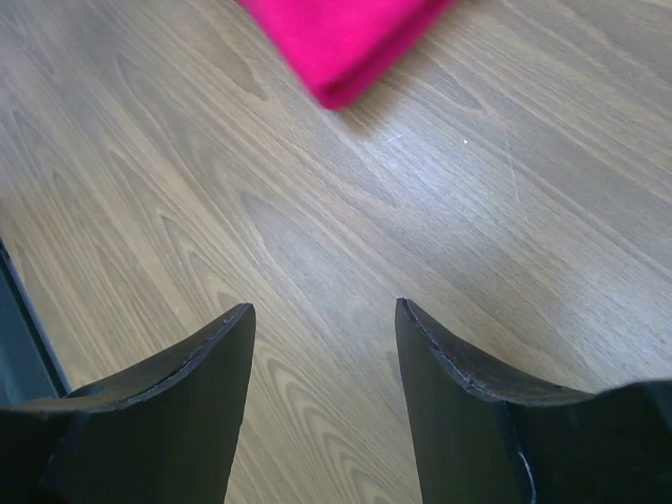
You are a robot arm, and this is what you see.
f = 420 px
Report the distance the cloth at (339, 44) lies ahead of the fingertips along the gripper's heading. That'd be 179 millimeters.
